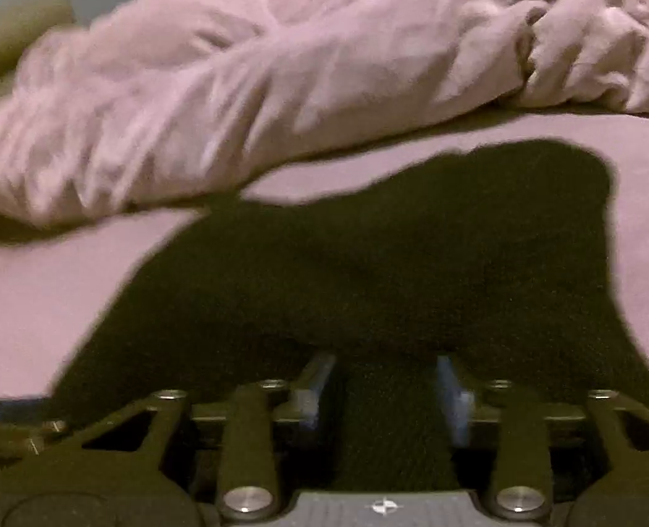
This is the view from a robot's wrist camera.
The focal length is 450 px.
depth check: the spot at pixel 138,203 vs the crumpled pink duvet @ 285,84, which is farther The spot at pixel 138,203, it's more distant.
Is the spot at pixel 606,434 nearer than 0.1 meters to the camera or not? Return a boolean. true
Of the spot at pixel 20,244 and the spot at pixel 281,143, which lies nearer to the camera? The spot at pixel 281,143 is the nearer one.
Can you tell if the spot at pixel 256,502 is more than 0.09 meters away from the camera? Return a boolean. false
